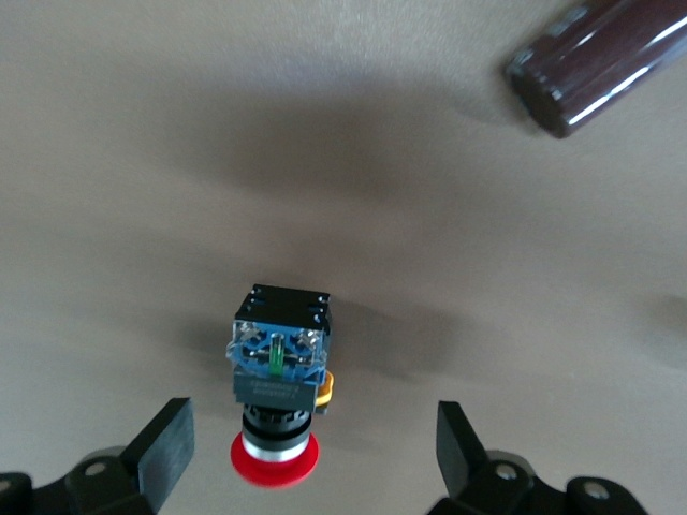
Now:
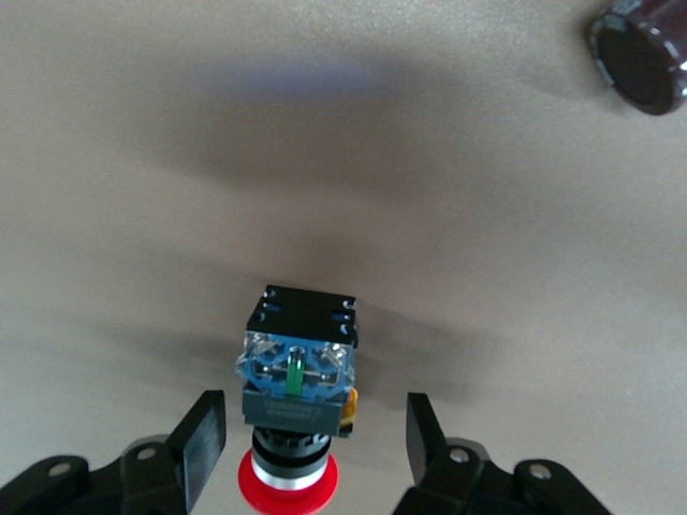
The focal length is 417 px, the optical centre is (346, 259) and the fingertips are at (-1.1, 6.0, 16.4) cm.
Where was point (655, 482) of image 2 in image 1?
[604, 459]
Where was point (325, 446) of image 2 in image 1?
[306, 423]
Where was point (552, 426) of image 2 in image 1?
[510, 407]
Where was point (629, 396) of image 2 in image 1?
[573, 379]
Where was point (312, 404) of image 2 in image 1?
[291, 383]
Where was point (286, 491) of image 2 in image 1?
[272, 463]
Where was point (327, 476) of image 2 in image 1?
[309, 451]
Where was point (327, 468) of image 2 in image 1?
[309, 443]
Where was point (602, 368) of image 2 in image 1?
[547, 353]
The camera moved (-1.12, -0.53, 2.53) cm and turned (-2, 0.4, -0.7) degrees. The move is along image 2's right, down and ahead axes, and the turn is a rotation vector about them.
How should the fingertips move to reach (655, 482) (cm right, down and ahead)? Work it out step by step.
In image 1: (604, 459)
Lens distortion: small
With the camera's turn undone = (604, 459) rotated by (2, -0.4, 0.7) degrees = (594, 444)
Shift in x = 594 − 655 = -61 px
Pixels from centre = 594 − 346 = 248 px
Depth = (focal length × move right − pixels from centre × move ahead) ÷ shift = (417 × (-1.12) − 248 × 2.53) ÷ (-61) = (-467.04 − 627.44) ÷ (-61) = -1094.48 ÷ (-61) = 17.9 cm
Right of the camera ≈ 13.4 cm
Down from the camera ≈ 9.7 cm
From the fingertips = (right, down, depth) − fingertips = (13.4, 9.7, 17.9) − (-1.1, 6.0, 16.4) = (14.5, 3.7, 1.5) cm
Would closing now pinch that exact spot? no
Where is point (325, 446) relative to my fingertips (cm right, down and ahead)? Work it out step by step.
In image 1: (306, 423)
Lens distortion: small
With the camera's turn undone = (306, 423) rotated by (2, -0.4, 0.7) degrees = (302, 406)
Shift in y = 406 − 446 = -40 px
Pixels from centre = 406 − 259 = 147 px
Depth = (focal length × move down − pixels from centre × move ahead) ÷ shift = (417 × (-0.53) − 147 × 2.53) ÷ (-40) = (-221.01 − 371.91) ÷ (-40) = -592.92 ÷ (-40) = 14.8 cm
Right of the camera = (x − centre x) × depth ÷ focal length = (325 − 346) × 14.8 ÷ 417 = -0.7 cm
Down from the camera = (y − centre y) × depth ÷ focal length = (446 − 259) × 14.8 ÷ 417 = 6.6 cm
From the fingertips = (right, down, depth) − fingertips = (-0.7, 6.6, 14.8) − (-1.1, 6.0, 16.4) = (0.4, 0.6, -1.6) cm
Would closing now pinch that exact spot? yes
